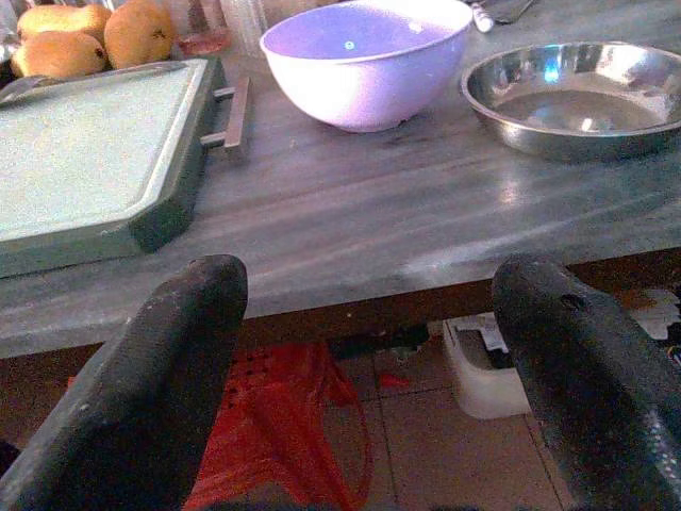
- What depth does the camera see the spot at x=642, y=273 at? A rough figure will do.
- Approximately 22cm.
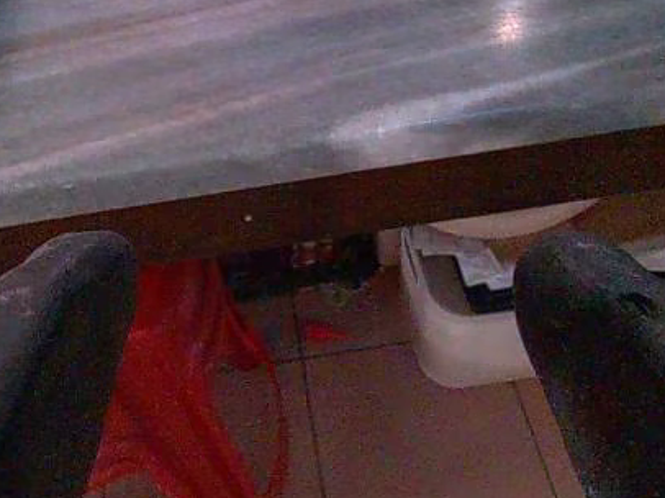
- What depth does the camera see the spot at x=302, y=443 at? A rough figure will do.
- Approximately 84cm.
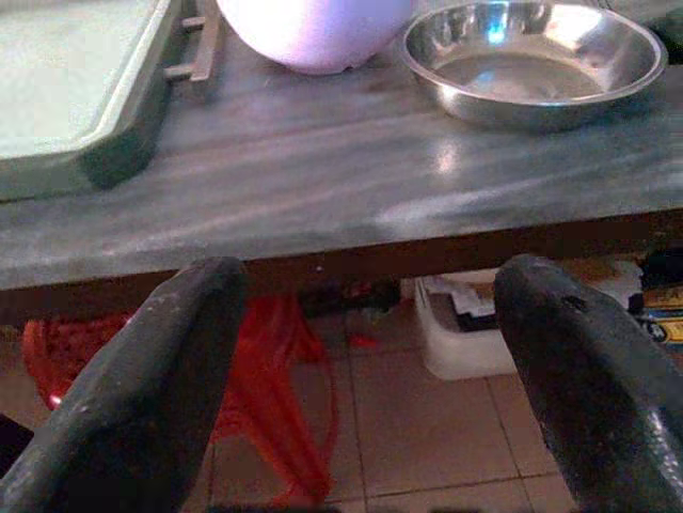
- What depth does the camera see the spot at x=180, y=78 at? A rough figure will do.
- Approximately 28cm.
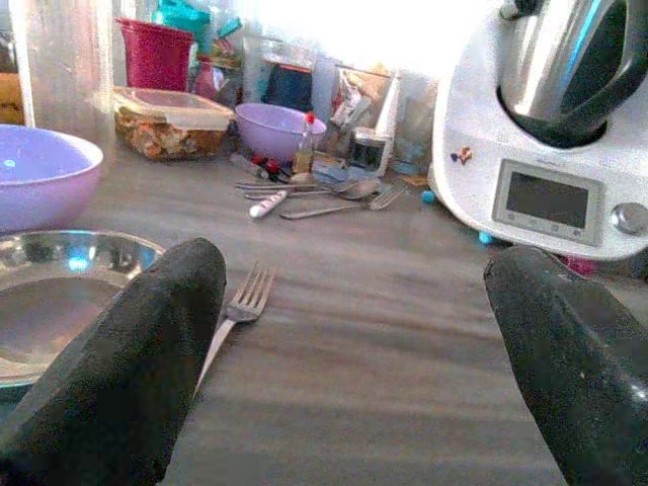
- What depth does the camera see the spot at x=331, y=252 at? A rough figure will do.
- Approximately 37cm.
